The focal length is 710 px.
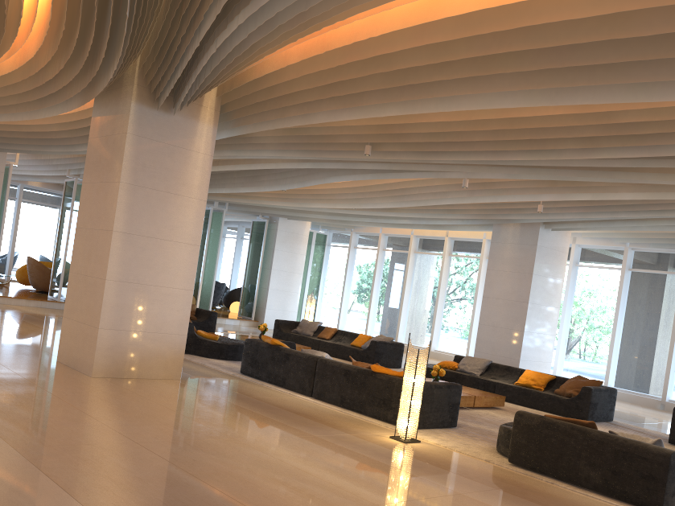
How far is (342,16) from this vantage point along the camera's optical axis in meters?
6.47

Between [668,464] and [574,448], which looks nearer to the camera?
[668,464]

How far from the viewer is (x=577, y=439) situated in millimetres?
6681

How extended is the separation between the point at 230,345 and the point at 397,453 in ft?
20.2

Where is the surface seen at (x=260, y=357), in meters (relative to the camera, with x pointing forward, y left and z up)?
(10.85, 1.18, -1.60)

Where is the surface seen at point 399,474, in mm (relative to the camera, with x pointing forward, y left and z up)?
(6272, -554, -1984)

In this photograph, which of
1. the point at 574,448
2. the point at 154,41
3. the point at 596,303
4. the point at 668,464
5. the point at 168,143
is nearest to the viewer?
the point at 668,464

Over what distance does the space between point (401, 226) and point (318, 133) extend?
31.1ft

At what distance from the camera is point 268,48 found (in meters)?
7.35

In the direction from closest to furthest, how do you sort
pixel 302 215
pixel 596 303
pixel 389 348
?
pixel 389 348 < pixel 596 303 < pixel 302 215

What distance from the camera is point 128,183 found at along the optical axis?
9.30 meters

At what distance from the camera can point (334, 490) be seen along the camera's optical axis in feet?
18.0

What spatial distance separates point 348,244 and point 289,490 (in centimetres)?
1872

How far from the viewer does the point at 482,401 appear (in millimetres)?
11028

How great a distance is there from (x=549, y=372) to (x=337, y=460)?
10506mm

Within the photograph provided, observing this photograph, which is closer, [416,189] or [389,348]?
[416,189]

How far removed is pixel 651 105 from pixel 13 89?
9047 millimetres

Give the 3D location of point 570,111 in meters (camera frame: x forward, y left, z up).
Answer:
(7.81, -2.55, 1.55)

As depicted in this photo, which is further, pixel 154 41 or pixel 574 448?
pixel 154 41

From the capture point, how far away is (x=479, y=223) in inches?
638

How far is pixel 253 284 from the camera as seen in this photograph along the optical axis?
74.7 feet

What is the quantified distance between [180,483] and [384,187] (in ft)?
34.6

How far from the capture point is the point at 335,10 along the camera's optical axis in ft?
20.2
